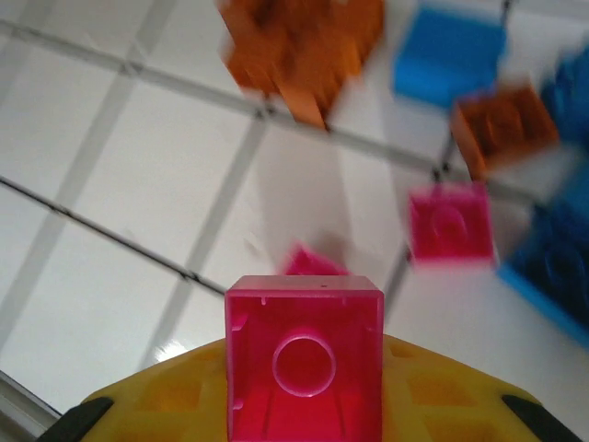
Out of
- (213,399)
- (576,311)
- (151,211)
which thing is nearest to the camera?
(213,399)

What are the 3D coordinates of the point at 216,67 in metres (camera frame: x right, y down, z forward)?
(-0.046, -0.094, 0.217)

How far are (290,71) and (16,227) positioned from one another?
0.199 m

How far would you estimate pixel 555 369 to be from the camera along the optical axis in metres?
0.152

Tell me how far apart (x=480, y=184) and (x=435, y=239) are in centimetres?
4.4

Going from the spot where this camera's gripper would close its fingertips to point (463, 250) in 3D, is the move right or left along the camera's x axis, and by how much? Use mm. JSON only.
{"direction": "right", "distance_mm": 67}

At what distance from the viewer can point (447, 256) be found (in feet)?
0.486

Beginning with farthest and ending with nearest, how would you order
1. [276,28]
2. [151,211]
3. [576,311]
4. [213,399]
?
[151,211] > [276,28] > [576,311] > [213,399]

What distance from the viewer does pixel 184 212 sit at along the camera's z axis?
20.4cm

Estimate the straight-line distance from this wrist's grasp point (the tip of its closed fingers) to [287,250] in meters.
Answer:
0.097

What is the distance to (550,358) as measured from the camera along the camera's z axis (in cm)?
15.3

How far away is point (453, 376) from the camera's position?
2.69 inches

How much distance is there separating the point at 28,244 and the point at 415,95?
24.2 centimetres

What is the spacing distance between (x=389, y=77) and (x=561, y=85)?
7.7 centimetres

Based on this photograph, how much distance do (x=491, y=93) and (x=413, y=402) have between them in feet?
0.472

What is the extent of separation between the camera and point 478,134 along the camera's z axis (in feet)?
0.517

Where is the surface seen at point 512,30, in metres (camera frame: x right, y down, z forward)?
(0.111, -0.098, 0.182)

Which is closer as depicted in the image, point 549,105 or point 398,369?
point 398,369

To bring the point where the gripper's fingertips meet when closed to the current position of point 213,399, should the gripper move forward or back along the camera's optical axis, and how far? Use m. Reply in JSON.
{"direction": "back", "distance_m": 0.029}

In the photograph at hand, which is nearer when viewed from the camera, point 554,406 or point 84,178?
point 554,406

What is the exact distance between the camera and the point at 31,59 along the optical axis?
25.2 cm

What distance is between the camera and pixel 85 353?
20.2 centimetres

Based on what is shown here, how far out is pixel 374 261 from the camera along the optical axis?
0.177m

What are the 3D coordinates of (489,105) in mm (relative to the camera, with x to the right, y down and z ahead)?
(85, -52, 158)

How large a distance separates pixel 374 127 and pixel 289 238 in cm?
7.2

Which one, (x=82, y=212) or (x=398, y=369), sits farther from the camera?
(x=82, y=212)

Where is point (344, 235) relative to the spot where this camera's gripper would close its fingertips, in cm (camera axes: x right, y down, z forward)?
(2.3, -2.9, 8.9)
